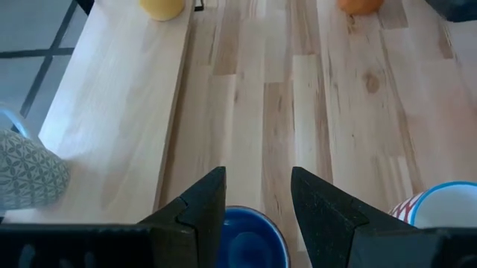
Q: Looking at this image, is the grey-patterned mug at (33,170) placed to the right or the left of the blue mug at (254,248)?
A: left
Q: Judging by the picture, is the gripper right of the handle at (13,115) or left of it?
A: right
Q: In the frame, which way do you look from the handle at (13,115) to find the grey-patterned mug at (33,170): down or up?
A: down
